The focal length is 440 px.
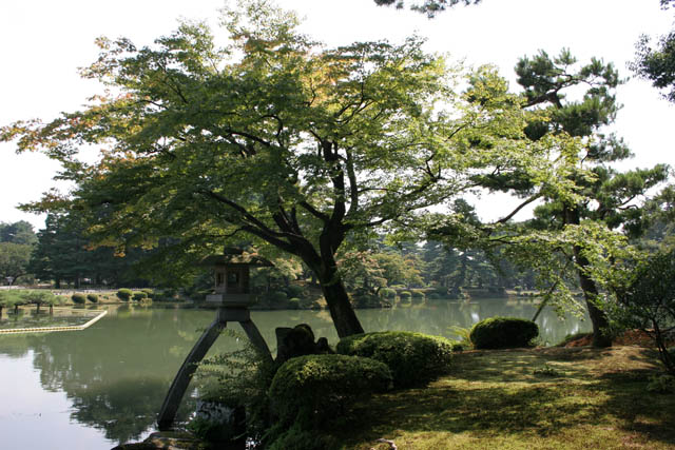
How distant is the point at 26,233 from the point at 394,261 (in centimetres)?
5742

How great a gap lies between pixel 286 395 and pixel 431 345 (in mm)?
2434

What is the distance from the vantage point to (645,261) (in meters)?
4.46

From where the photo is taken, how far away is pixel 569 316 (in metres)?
26.8

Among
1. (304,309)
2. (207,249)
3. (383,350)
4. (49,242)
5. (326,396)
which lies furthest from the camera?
(49,242)

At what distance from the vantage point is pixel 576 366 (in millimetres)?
6141

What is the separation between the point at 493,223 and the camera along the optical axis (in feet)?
23.3

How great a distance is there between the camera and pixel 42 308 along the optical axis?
967 inches

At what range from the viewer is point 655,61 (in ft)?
17.3

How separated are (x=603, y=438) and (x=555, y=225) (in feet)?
21.1

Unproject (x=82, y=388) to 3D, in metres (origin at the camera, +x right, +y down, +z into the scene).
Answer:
(-5.10, 3.27, 8.83)

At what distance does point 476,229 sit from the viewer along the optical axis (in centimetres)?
676

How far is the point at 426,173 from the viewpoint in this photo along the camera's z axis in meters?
7.46

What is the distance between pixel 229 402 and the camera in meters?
5.50

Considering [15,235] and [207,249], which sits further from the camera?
[15,235]

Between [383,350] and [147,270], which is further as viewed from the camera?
[147,270]

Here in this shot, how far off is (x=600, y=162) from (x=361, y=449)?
7980 mm

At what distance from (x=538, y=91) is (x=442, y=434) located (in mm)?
7745

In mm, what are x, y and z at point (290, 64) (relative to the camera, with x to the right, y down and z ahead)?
(-655, -2238, 6152)

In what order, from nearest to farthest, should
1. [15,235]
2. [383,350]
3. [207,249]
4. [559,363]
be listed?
[383,350]
[559,363]
[207,249]
[15,235]

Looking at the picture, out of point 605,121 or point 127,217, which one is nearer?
point 127,217

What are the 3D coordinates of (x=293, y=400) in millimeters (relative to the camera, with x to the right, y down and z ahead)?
(-388, 1563, 3910)

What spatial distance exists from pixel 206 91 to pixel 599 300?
530 centimetres
